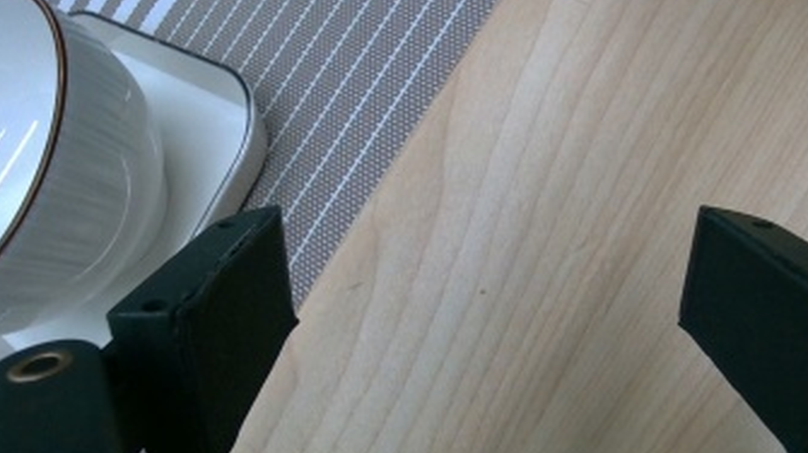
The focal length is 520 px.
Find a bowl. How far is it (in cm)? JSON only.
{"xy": [51, 145], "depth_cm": 14.0}
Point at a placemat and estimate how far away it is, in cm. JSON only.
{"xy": [343, 39], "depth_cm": 20.6}
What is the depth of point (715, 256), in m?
0.093
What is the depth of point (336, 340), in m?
0.175
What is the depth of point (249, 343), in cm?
8.5
